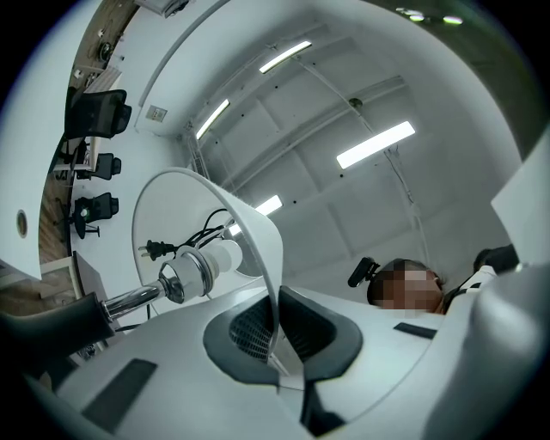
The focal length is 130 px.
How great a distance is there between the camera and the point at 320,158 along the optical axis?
2.343 m

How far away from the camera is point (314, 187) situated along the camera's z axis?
2.500 metres

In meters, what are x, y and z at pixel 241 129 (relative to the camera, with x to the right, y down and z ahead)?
(-0.862, -2.293, 2.773)

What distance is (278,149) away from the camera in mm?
2569

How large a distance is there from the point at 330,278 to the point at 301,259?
2.567 ft

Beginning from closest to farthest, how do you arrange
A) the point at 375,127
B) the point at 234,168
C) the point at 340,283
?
the point at 375,127 → the point at 340,283 → the point at 234,168

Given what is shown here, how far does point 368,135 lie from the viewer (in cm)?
189.0

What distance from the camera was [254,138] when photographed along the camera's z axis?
2.682 metres

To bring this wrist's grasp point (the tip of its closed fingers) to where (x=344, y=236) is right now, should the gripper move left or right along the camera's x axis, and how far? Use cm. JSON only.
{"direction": "right", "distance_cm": 133.8}

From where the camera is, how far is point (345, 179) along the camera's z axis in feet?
7.345

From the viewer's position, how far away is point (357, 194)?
2203mm

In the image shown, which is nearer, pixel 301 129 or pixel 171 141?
pixel 301 129

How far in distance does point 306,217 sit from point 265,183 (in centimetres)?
120.9

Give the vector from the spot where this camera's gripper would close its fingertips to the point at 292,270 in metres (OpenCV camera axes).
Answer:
(0.373, 1.115, 2.876)

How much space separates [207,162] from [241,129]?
1.408 meters

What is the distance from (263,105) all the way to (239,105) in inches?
25.96

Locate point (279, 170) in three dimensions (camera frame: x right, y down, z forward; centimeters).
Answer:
(6.6, -110.9, 271.0)

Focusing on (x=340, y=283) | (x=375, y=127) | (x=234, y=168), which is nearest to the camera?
(x=375, y=127)

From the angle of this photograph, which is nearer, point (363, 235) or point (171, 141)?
point (363, 235)

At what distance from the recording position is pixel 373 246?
2.196 m

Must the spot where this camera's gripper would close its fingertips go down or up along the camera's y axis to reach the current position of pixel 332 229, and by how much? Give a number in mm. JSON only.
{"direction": "down", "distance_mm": 115}

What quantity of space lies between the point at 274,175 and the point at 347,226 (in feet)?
6.100

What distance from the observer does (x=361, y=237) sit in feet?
7.468

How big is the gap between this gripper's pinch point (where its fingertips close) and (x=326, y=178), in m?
2.619

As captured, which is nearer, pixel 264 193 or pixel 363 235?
pixel 363 235

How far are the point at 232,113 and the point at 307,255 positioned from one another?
4089mm

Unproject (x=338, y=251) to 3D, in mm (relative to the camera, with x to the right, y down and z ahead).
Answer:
(1265, 616, 2497)
